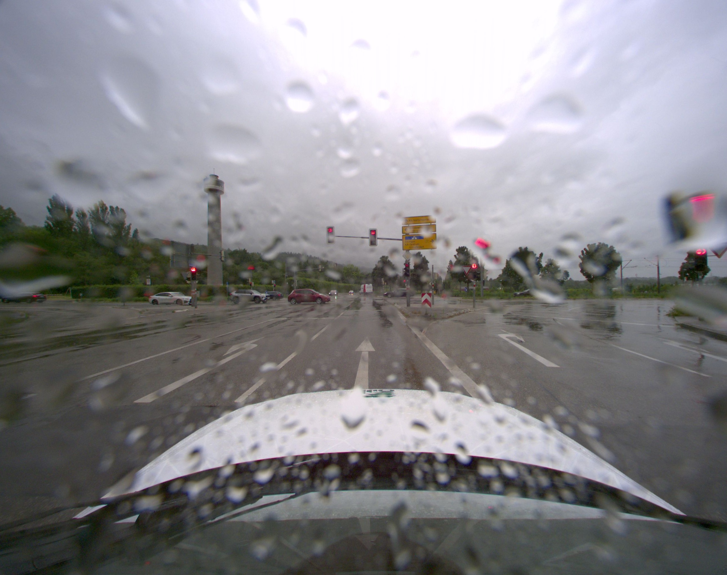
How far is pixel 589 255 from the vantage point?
46.4 m

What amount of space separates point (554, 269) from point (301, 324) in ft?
212

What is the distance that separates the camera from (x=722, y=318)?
12.9 m

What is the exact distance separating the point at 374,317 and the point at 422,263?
152 feet

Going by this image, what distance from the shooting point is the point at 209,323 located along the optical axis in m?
12.9

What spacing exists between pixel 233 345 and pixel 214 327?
463cm

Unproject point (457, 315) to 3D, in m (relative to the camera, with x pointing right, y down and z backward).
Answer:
(4.44, 1.43, -13.55)

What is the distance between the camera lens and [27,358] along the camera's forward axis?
6553 mm

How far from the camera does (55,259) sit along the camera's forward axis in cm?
7974

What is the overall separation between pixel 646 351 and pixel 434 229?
50.9ft

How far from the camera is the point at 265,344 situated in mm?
7506

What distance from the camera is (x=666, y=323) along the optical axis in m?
12.4

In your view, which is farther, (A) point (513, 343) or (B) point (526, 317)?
(B) point (526, 317)

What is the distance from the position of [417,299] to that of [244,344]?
346 inches

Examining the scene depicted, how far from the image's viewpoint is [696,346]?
726cm

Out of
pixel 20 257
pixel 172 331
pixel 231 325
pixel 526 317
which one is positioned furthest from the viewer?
pixel 20 257

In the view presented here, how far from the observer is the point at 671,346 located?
23.5 feet

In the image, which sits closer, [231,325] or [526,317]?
[231,325]

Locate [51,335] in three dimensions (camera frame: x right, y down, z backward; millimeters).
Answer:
(-12059, 1858, -10351)

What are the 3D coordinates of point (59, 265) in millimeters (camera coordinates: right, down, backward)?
(-88680, -5855, -78052)

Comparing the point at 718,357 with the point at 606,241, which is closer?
the point at 718,357

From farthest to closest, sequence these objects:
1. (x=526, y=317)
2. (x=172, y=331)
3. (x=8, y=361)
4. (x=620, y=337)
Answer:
(x=526, y=317)
(x=172, y=331)
(x=620, y=337)
(x=8, y=361)

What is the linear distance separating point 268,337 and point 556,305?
22959 millimetres
